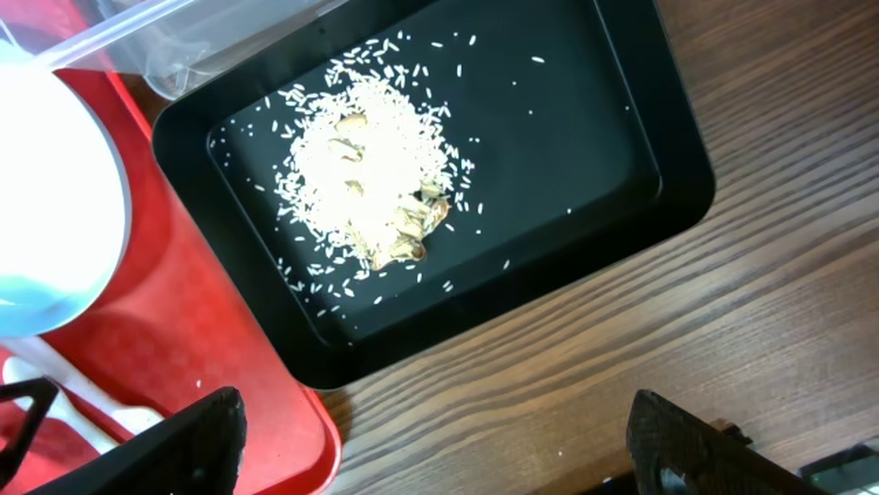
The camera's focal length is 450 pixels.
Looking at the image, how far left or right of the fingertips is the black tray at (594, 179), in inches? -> right 3.8 in
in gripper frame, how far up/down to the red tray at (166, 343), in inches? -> down 4.6 in
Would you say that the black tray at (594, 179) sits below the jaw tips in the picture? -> no
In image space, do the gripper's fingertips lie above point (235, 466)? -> yes
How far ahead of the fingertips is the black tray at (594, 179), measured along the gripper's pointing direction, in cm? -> 19.8 cm
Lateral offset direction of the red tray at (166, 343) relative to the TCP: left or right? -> left
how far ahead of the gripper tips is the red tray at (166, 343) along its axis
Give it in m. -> 0.178 m
